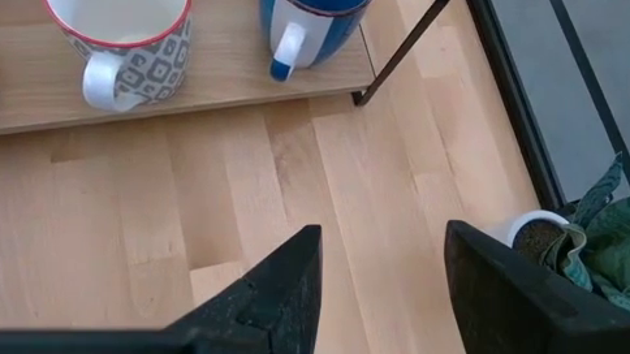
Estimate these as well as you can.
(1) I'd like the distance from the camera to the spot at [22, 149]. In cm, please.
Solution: 36.3
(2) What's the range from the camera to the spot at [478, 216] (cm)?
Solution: 43.2
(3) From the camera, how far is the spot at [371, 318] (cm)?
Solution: 37.8
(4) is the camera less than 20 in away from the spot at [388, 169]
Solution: Yes
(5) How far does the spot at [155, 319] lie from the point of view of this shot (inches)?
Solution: 13.5
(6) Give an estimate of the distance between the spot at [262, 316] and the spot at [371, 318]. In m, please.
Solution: 0.338
